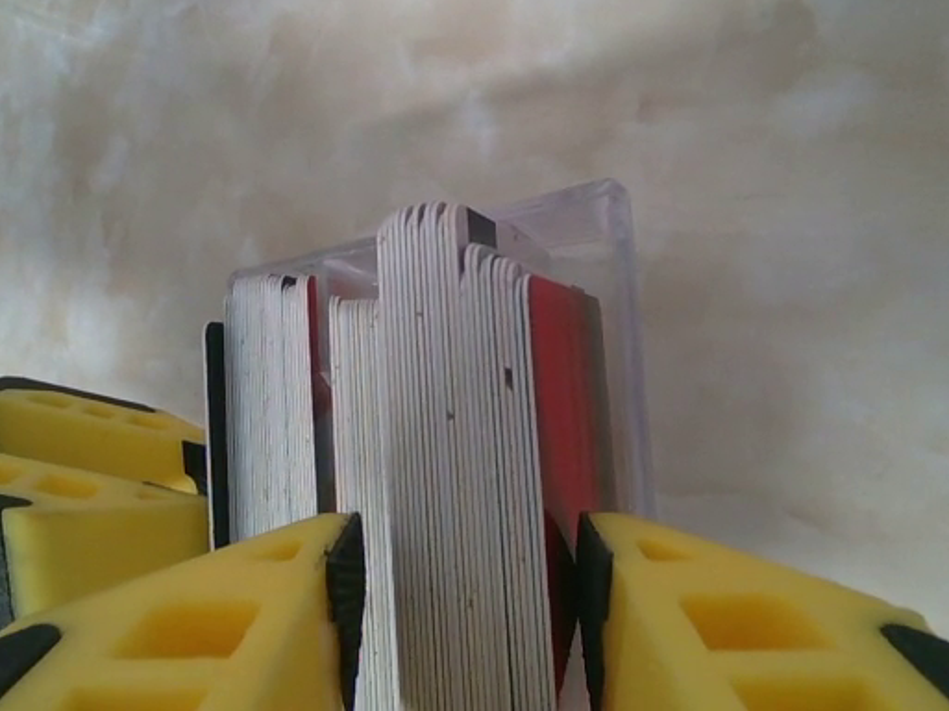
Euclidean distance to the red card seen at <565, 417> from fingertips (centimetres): 2.3
